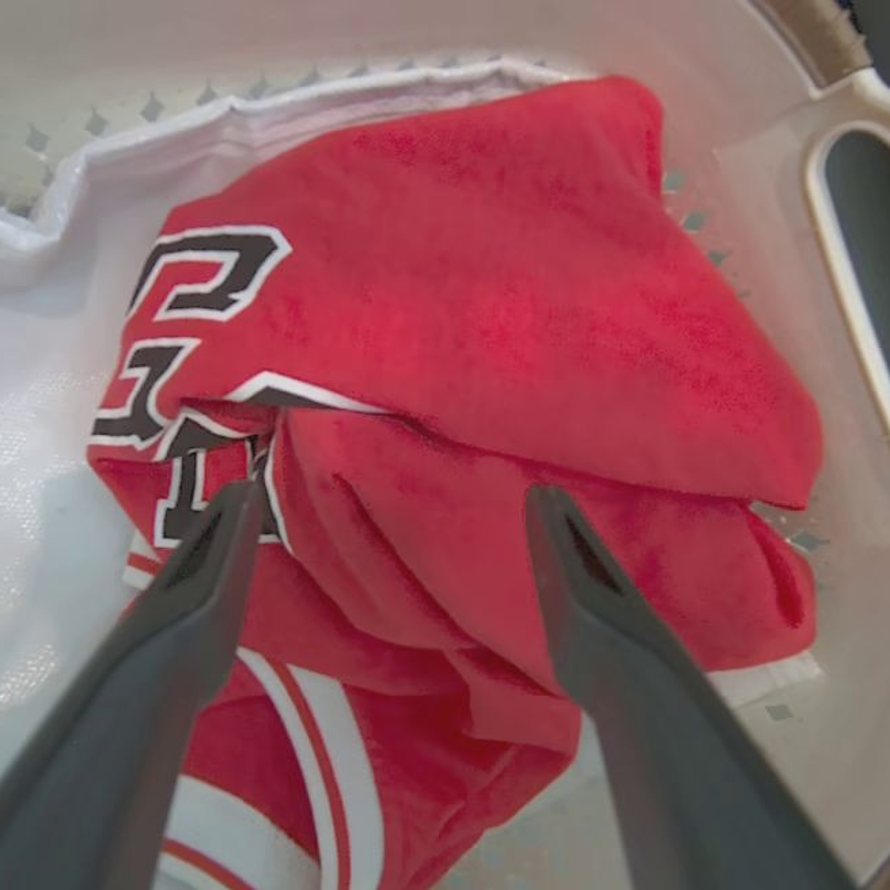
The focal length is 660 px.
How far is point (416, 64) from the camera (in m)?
0.154
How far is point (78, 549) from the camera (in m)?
0.180
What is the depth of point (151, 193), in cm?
14.8
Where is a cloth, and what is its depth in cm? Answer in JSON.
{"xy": [436, 324], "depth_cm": 13.9}
